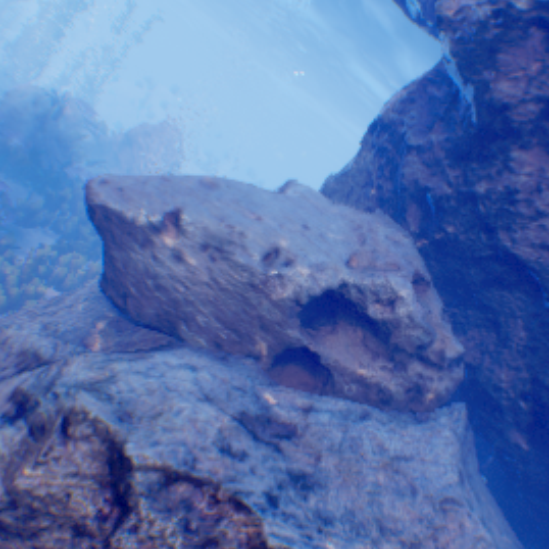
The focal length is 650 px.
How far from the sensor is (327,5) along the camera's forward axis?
29.1 meters

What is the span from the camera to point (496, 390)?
6978mm

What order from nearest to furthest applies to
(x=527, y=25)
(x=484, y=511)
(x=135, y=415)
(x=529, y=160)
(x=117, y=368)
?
(x=135, y=415) < (x=117, y=368) < (x=527, y=25) < (x=529, y=160) < (x=484, y=511)

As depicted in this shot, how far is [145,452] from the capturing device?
14.8 feet

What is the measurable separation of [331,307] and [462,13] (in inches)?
128

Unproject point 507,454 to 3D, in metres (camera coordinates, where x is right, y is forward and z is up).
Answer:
(2.74, 7.27, -2.10)

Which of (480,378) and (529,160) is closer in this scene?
(529,160)

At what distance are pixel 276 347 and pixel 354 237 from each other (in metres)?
1.51

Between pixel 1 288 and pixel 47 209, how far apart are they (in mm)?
4360

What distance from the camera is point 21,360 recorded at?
6.03m

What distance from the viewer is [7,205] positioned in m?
14.0

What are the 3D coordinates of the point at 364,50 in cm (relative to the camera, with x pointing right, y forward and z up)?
(446, 3123, 1069)

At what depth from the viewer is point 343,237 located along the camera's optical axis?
7064 millimetres

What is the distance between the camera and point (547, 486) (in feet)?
23.1

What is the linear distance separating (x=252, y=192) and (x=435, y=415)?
312cm

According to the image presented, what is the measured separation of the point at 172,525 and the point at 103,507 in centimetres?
48

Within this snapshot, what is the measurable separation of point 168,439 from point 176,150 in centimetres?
2019

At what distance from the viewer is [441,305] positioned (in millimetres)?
7014

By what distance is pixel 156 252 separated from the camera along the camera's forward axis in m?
6.71

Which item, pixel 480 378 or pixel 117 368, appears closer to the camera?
pixel 117 368

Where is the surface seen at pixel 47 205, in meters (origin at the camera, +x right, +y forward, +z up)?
(-4.72, 14.88, 1.46)

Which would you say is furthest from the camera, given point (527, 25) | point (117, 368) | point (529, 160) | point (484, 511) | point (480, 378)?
point (480, 378)

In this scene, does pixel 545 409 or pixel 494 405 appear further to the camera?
pixel 494 405
